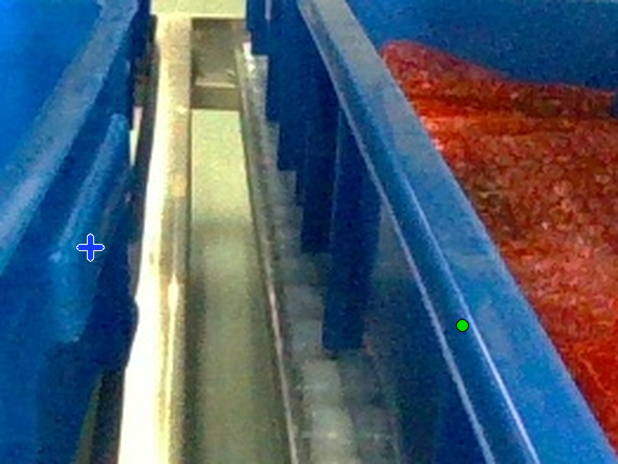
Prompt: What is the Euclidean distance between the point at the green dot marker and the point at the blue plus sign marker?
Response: About 12.0 cm

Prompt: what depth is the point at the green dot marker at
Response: About 21.5 cm

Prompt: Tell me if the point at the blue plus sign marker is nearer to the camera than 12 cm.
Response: No

